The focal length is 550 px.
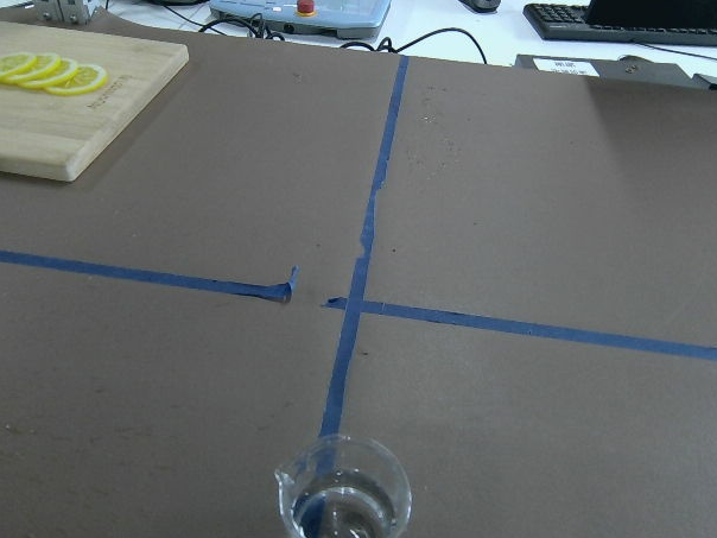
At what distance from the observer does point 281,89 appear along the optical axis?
0.565 m

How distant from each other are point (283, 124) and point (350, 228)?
16.1 cm

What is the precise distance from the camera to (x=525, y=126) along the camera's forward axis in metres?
0.542

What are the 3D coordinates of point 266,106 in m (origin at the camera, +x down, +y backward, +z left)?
(-0.160, -0.539, 0.091)

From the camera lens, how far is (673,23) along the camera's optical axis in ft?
2.195

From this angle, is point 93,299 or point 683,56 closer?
point 93,299

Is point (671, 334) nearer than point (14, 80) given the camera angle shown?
Yes

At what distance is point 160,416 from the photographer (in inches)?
11.57

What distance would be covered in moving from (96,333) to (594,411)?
295 mm

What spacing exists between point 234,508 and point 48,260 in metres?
0.222

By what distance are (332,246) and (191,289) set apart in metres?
0.103

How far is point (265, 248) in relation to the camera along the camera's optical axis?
15.47 inches

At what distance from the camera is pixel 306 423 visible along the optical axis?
0.296m

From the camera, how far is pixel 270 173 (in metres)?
0.459

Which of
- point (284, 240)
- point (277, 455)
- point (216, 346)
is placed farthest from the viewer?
point (284, 240)

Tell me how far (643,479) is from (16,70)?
1.929ft

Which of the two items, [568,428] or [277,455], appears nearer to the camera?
[277,455]

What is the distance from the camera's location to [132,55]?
564mm

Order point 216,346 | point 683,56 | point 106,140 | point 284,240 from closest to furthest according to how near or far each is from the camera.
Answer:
point 216,346
point 284,240
point 106,140
point 683,56

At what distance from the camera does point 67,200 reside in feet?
1.375

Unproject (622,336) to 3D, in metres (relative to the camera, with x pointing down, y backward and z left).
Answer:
(0.044, -0.352, -0.170)

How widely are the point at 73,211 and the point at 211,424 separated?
0.218m

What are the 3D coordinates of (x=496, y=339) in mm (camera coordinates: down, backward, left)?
(44, -346, -87)
